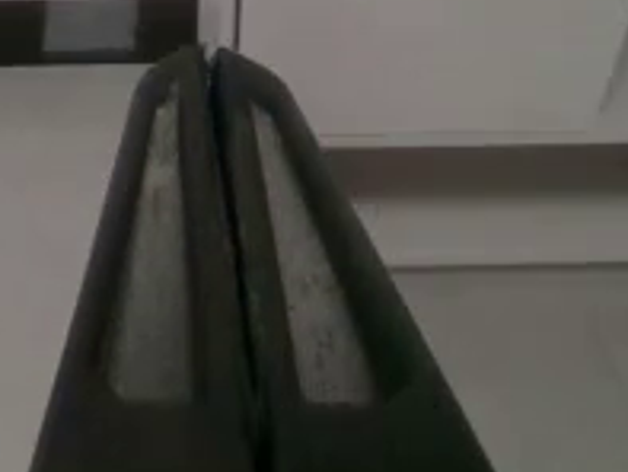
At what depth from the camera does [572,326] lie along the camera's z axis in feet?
2.843

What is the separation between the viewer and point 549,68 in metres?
0.729

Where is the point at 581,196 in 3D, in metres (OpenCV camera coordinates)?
(0.215, -0.035, 0.919)

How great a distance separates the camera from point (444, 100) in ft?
2.412

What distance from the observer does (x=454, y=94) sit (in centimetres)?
73.2

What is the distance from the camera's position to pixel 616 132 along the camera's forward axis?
31.03 inches

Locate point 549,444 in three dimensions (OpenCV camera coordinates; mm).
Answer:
(160, 145, 797)

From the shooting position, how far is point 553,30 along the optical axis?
705mm

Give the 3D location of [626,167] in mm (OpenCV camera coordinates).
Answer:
(257, -60, 943)

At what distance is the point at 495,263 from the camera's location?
0.878 meters

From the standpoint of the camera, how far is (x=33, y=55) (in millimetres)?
982

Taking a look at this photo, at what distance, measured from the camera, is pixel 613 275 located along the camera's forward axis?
90.7 centimetres
